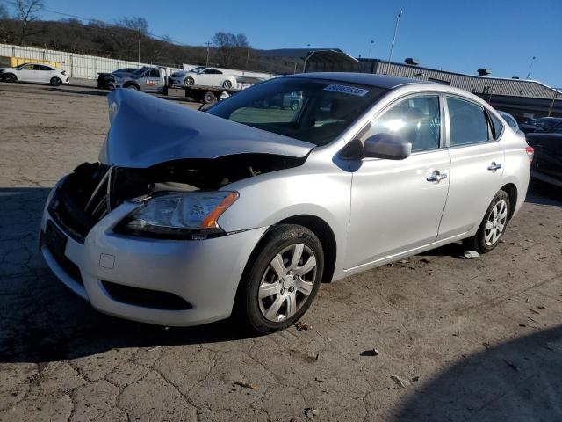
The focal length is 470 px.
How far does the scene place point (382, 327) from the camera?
3338mm

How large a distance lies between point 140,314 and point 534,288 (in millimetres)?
3589

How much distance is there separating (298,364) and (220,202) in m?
1.06

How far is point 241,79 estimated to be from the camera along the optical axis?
34250 mm

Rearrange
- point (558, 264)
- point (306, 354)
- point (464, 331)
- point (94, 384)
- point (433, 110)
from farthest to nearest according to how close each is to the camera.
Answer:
1. point (558, 264)
2. point (433, 110)
3. point (464, 331)
4. point (306, 354)
5. point (94, 384)

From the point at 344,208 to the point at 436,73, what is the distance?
144 feet

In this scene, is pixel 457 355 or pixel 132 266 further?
pixel 457 355

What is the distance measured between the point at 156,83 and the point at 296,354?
102ft

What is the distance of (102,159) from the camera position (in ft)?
10.1

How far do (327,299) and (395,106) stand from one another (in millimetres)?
1577

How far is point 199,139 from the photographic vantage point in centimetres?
278

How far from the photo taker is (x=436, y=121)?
4039mm

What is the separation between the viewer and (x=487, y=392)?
8.92 feet

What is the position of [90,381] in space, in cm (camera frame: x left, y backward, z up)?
(99, -244, -88)

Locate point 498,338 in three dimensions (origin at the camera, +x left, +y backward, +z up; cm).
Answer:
(-155, -336, -91)

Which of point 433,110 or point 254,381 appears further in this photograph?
point 433,110

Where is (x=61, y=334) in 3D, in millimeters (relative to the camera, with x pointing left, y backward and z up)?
(1308, -2799, -734)

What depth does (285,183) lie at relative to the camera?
282cm

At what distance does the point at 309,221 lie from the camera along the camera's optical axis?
3.04 meters

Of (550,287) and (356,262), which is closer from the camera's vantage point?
(356,262)

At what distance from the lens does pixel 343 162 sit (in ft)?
10.5

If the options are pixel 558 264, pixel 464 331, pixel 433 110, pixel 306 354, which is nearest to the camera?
pixel 306 354

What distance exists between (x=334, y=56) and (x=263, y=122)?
30.9 m
